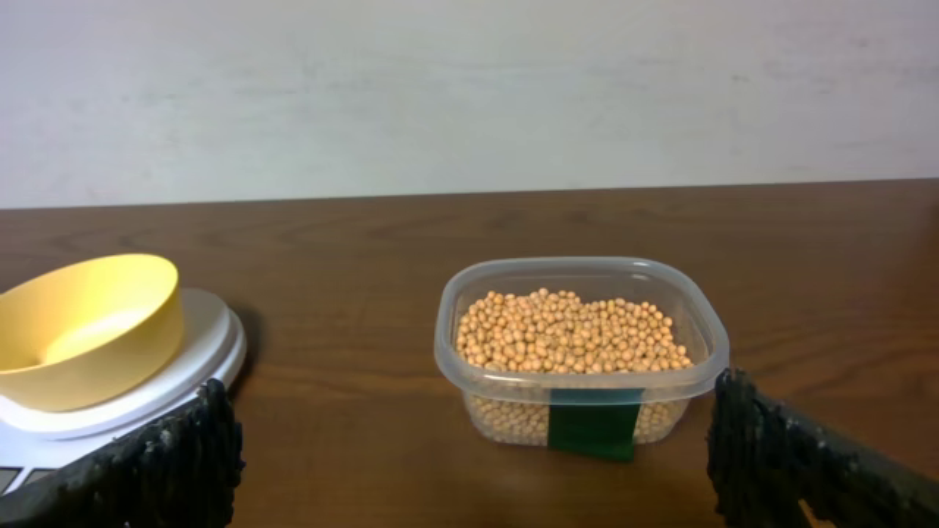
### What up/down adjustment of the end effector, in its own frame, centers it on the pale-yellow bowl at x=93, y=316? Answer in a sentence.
The gripper's vertical error to the pale-yellow bowl at x=93, y=316, expressed in its own frame, is 0.103 metres down.

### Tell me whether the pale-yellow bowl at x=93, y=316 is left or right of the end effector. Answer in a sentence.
With respect to the fingers, the pale-yellow bowl at x=93, y=316 is located on the left.

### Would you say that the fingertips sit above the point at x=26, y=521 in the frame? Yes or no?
Yes.

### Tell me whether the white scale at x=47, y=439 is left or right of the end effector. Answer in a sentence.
With respect to the fingers, the white scale at x=47, y=439 is located on the left.

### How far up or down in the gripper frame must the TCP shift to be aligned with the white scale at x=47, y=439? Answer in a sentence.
The gripper's vertical error to the white scale at x=47, y=439, expressed in its own frame, is 0.136 metres down.

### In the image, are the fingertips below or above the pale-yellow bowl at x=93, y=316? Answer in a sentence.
In the image, the fingertips are below the pale-yellow bowl at x=93, y=316.

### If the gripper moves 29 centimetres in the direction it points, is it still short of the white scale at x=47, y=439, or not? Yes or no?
no

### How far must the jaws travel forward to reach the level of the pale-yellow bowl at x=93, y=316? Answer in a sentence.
The remaining forward travel before the fingers are even with the pale-yellow bowl at x=93, y=316 is 0.215 metres.

